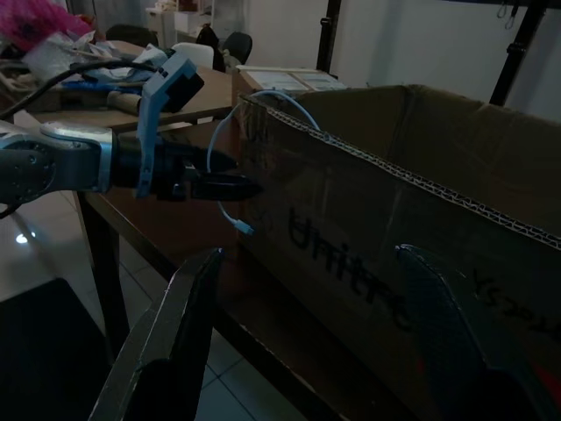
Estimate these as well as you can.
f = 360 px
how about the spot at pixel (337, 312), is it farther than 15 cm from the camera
Yes
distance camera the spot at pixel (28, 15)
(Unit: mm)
Approx. 894 mm
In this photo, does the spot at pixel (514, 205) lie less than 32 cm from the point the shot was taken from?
No
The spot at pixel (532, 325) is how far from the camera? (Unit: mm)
Approx. 179 mm
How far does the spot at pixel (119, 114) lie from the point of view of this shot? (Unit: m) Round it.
Approx. 0.80 m
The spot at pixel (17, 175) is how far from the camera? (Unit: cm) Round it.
Approx. 27 cm
